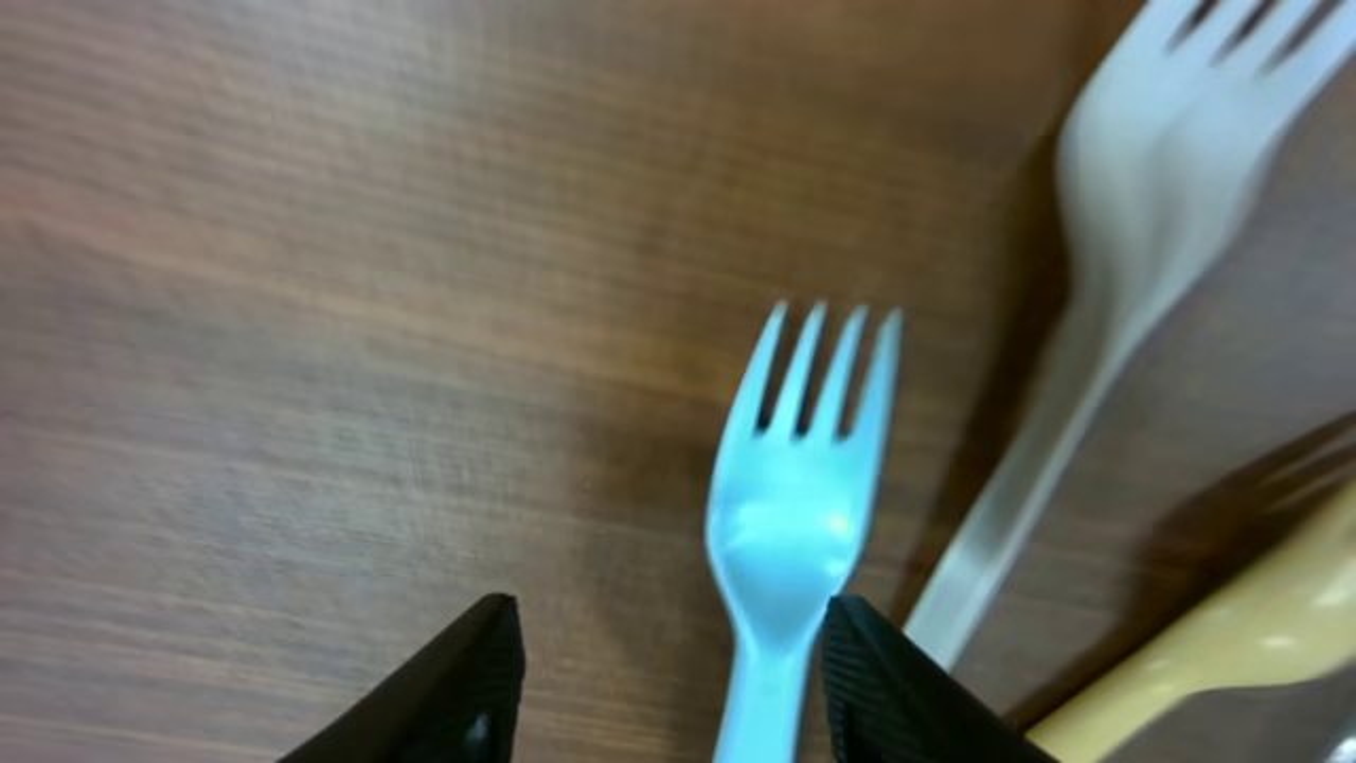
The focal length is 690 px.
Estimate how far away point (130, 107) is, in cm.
9.2
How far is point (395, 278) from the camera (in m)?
0.100
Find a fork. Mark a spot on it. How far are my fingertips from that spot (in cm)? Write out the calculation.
Where the fingertips would meet: pixel (671, 627), depth: about 9.5 cm
Fork: pixel (793, 480), depth: about 10.5 cm
Forward = object depth - fingertip depth = 10.5 - 9.5 = 1.0 cm
Right of the fingertips: about 1.8 cm
Down from the fingertips: about -1.9 cm
Distance = sqrt(forward^2 + right^2 + down^2) = sqrt(1.0^2 + 1.8^2 + (-1.9)^2) = 2.8 cm
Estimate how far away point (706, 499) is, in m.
0.112
